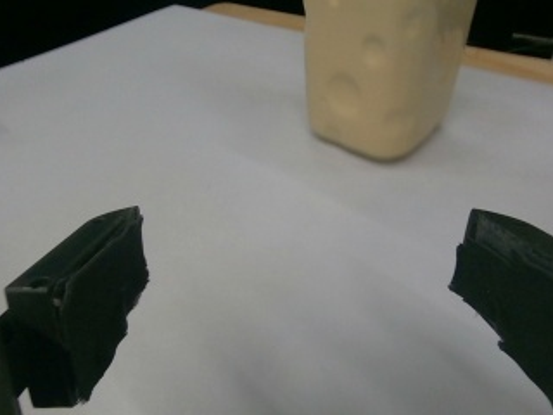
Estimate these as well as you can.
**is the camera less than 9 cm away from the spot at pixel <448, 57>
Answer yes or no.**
No.

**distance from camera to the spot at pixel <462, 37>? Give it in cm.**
Approx. 23.3 cm.

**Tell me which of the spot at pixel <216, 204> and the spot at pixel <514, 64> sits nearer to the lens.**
The spot at pixel <216, 204>.

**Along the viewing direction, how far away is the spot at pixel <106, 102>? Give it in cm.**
Approx. 36.6 cm.

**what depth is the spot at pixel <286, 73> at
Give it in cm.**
Approx. 38.0 cm.

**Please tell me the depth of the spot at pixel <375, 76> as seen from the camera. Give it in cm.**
Approx. 22.0 cm.

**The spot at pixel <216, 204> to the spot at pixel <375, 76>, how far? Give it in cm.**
Approx. 12.4 cm.

